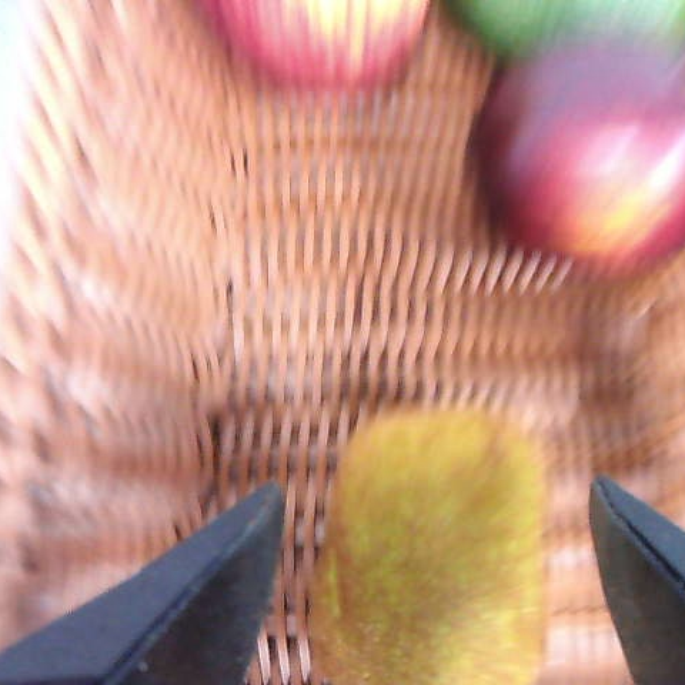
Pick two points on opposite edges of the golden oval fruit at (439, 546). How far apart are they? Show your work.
Actual span ≈ 5.1 cm
Edges: (323, 546), (543, 546)
Span in pixels = 543 − 323 = 220 px
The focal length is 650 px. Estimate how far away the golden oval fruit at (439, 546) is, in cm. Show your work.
Distance = focal length × actual span ÷ span in pixels = 650 × 5.1 ÷ 220 = 15.1 cm
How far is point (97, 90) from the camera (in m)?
0.157
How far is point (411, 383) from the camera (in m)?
0.200
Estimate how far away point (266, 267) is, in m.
0.203
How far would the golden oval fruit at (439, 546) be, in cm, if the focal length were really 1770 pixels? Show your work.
Distance = focal length × actual span ÷ span in pixels = 1770 × 5.1 ÷ 220 = 41.0 cm
